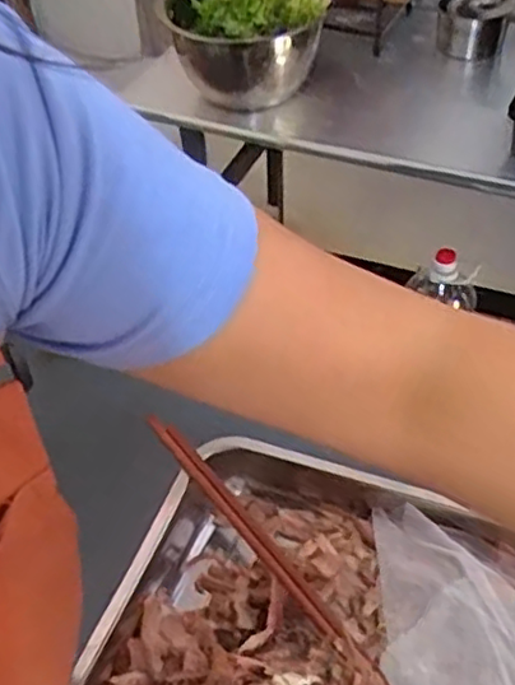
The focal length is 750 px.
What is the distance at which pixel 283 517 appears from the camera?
1.999ft

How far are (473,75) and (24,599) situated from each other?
128.5 cm

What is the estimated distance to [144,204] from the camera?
9.93 inches

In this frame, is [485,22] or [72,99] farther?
[485,22]

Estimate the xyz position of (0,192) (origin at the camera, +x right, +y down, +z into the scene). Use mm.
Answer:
(-74, -43, 220)

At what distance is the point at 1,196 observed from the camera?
221mm

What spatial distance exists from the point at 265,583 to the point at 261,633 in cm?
3.9

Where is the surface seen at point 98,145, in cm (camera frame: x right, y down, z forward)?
(-4.9, -6.1, 23.9)

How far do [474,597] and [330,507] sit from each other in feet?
0.474

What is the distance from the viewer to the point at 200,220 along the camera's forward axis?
0.264 m

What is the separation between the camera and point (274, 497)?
62.0 cm

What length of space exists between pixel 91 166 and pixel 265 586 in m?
0.399

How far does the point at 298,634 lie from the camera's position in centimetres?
51.7

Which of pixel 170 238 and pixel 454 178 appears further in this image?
pixel 454 178

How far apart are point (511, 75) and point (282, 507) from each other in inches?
38.81

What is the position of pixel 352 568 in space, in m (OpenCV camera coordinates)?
(0.072, 0.171, 0.556)

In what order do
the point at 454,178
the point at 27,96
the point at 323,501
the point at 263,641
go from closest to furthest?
the point at 27,96, the point at 263,641, the point at 323,501, the point at 454,178

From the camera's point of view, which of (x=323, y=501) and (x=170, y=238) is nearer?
(x=170, y=238)

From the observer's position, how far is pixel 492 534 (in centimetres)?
56.0

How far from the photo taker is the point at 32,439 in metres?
0.255

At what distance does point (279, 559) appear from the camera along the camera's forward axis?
54.3 centimetres

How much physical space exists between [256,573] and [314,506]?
0.076m

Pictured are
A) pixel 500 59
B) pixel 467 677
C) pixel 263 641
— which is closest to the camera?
pixel 467 677
